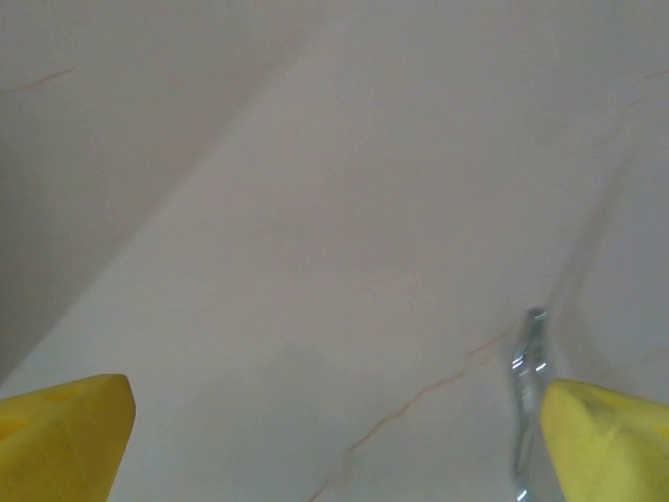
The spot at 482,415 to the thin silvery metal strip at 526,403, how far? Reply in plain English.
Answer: A straight line from the spot at 482,415 to the thin silvery metal strip at 526,403 would be 0.9 in long.
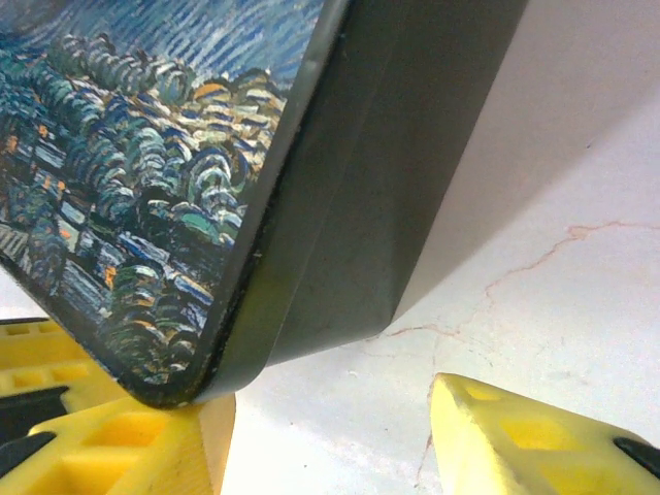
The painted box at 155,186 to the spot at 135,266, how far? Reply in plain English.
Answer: A straight line from the painted box at 155,186 to the spot at 135,266 would be 0.6 in long.
